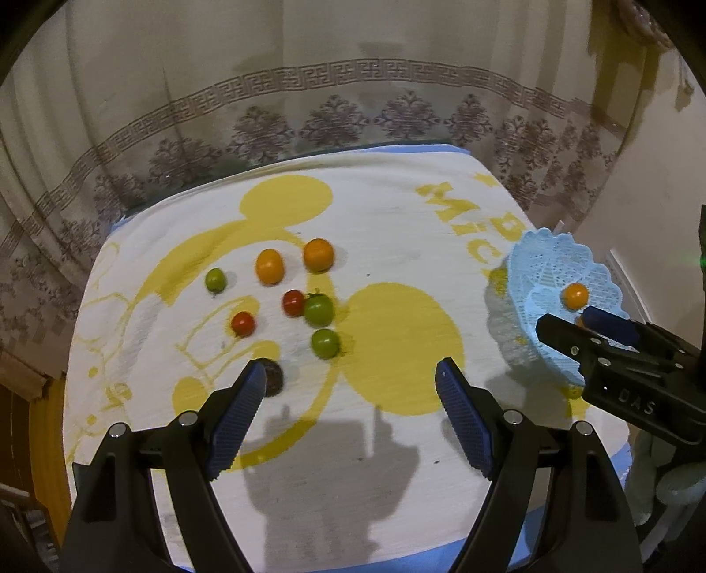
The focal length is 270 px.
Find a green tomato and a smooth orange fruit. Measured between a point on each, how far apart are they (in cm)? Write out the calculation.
Green tomato: at (324, 341), depth ≈ 26.3 cm
Smooth orange fruit: at (574, 295), depth ≈ 27.2 cm
Gap across the image ≈ 32.9 cm
Depth gap = 27.2 − 26.3 = 0.9 cm
Total distance = √(gap across the image² + depth gap²) = √(32.9² + 0.9²) = 32.9 cm
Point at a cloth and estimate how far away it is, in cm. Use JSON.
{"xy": [351, 470], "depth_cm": 22.0}
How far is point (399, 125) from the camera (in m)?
0.498
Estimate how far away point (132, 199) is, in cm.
44.2
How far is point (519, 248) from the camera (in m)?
0.286
